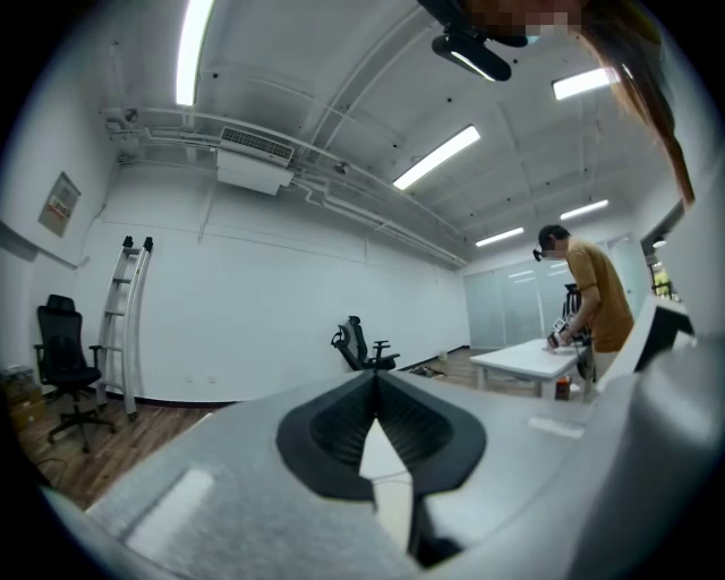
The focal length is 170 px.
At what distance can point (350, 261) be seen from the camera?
2.467 m

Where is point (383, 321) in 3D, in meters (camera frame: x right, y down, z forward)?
(0.275, 0.510, 2.607)

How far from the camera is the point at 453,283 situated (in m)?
4.213

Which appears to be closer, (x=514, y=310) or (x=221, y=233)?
(x=221, y=233)

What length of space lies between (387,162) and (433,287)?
8.466 ft

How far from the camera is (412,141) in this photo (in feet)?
5.748

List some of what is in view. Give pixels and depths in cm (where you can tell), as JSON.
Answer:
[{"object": "office chair", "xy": [359, 340], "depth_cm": 207.9}, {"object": "standing person", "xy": [591, 305]}]

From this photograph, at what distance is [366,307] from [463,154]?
8.888ft

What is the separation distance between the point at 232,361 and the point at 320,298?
3.957 ft

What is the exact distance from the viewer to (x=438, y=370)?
243.8 cm

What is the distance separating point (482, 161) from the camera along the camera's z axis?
77.01 inches

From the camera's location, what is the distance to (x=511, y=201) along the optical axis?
8.702 feet

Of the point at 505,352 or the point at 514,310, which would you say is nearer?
the point at 505,352

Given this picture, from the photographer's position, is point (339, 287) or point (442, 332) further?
point (442, 332)

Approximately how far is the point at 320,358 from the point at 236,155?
2.362 metres

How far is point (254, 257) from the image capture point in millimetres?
1712

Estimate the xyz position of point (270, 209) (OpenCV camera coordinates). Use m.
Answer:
(-1.212, -1.010, 1.893)

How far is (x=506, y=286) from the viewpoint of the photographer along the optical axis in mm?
3405
